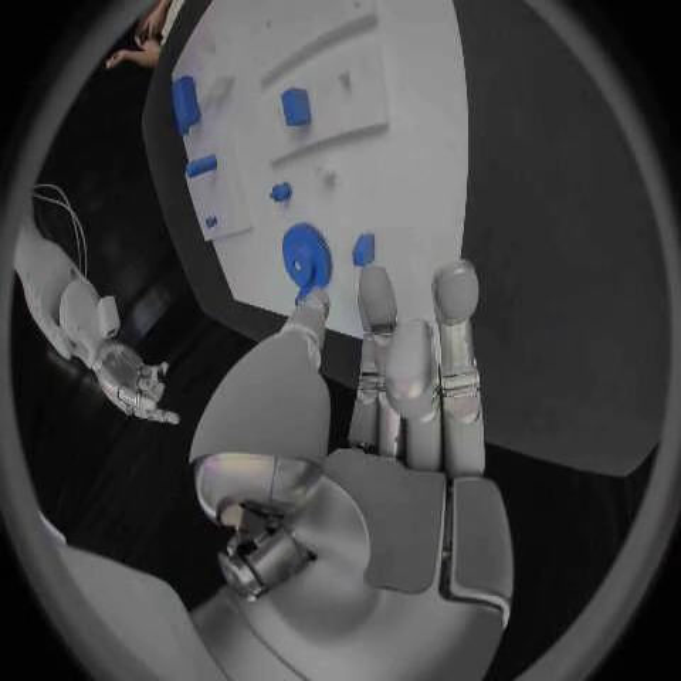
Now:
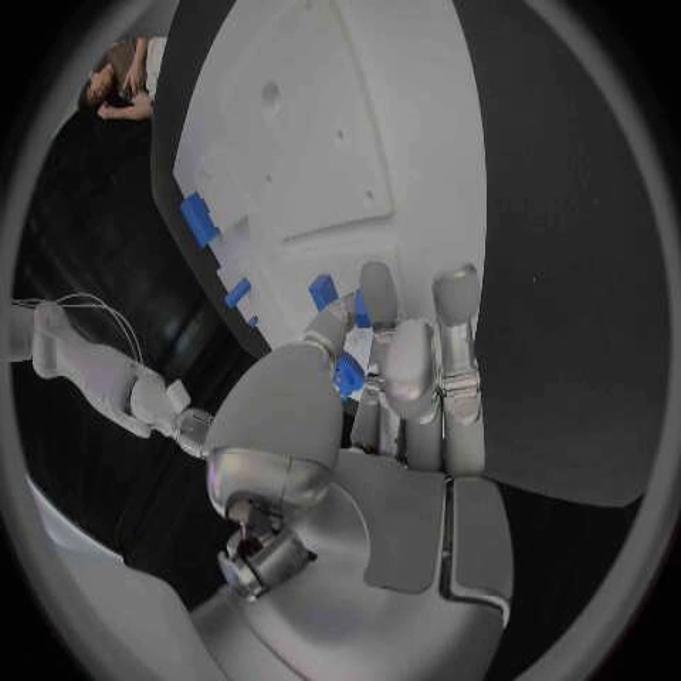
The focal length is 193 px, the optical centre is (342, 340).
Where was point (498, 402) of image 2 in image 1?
[511, 275]
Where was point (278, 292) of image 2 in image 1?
[245, 166]
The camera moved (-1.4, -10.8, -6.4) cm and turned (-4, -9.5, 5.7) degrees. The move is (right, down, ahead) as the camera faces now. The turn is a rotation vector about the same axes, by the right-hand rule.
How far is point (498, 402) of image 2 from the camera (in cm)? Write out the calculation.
In image 1: (511, 275)
Lens distortion: too large to triangulate
Depth ≈ 14.8 cm
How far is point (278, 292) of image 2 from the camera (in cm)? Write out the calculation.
In image 1: (245, 166)
Lens distortion: too large to triangulate
Depth ≈ 23.6 cm
